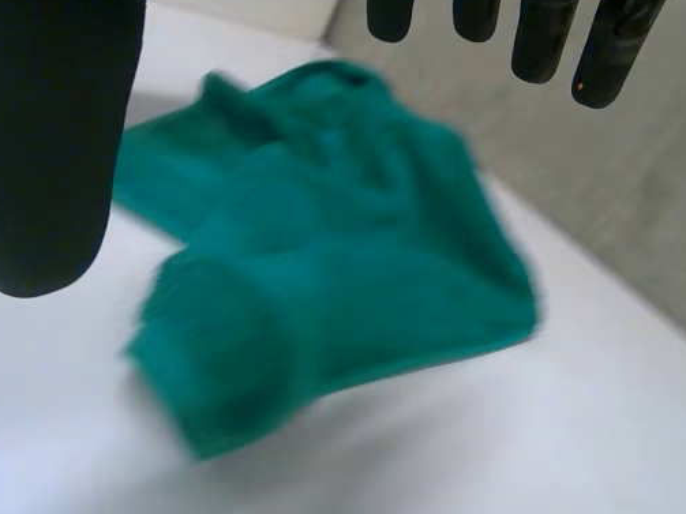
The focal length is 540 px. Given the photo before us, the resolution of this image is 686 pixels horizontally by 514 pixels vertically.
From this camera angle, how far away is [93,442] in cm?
22.9

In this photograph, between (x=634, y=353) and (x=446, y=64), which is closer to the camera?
(x=634, y=353)

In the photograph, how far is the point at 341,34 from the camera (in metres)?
0.913

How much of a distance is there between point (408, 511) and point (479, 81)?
2.049 ft

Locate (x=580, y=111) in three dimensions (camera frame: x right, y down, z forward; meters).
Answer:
(0.295, -0.181, 0.643)

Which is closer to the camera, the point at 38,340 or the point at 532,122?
the point at 38,340

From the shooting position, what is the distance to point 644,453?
0.381 metres

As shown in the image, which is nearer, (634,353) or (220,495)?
(220,495)

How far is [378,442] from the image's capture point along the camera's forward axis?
0.288 meters

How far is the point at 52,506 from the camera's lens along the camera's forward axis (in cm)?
20.7

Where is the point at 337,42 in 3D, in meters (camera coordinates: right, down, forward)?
(-0.009, -0.375, 0.923)

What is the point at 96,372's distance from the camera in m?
0.252

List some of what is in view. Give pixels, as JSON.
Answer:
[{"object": "towel", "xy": [334, 259]}]

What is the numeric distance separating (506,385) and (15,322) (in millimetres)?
296

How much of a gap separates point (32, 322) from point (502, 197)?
1.883 ft

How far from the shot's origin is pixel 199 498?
22.9 centimetres

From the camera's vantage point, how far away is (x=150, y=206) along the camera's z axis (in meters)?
0.369

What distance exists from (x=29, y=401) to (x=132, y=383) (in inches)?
1.62
